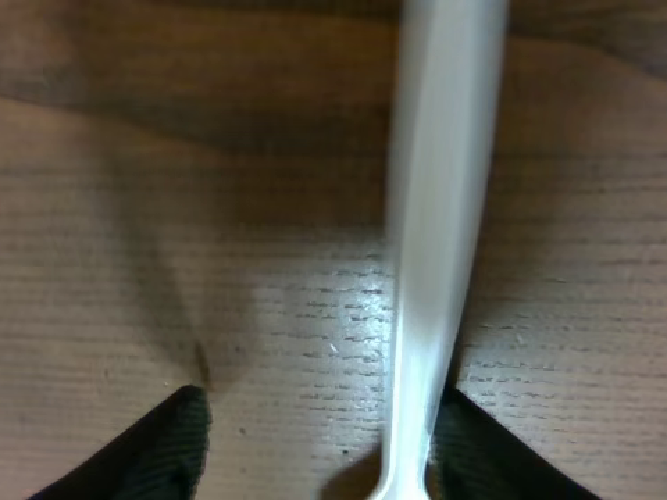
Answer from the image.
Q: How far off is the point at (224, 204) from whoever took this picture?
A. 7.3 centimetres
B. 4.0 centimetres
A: A. 7.3 centimetres
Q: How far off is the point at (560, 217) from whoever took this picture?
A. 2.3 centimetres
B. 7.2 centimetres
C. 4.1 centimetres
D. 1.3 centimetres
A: B. 7.2 centimetres
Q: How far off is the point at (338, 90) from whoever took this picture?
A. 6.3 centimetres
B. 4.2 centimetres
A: A. 6.3 centimetres
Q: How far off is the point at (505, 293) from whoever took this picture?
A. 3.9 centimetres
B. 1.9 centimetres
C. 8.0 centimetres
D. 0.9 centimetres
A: C. 8.0 centimetres
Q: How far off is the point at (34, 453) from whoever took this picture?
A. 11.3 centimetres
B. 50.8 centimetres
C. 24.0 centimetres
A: A. 11.3 centimetres
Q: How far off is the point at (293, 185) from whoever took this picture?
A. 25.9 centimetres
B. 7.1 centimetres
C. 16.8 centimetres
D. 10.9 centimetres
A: B. 7.1 centimetres
